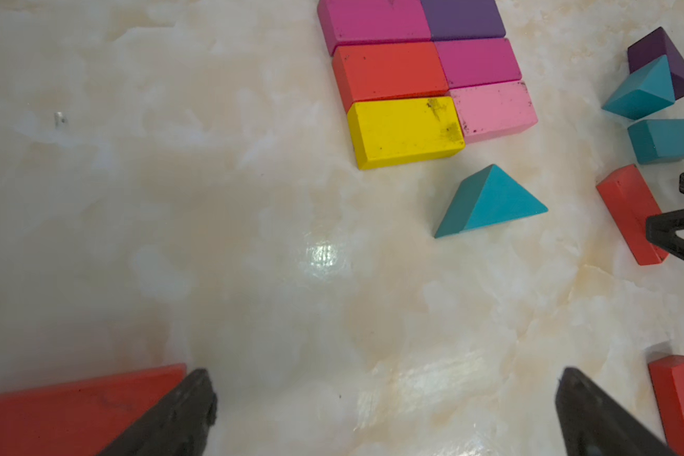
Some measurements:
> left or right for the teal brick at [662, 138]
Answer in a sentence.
To grasp the teal brick at [662, 138], the jaws have to slide right.
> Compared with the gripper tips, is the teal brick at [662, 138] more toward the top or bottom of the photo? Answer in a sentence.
The teal brick at [662, 138] is closer to the top edge than the gripper tips.
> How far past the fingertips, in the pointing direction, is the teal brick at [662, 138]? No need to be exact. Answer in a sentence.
The remaining forward travel before the fingers are even with the teal brick at [662, 138] is 19 centimetres.
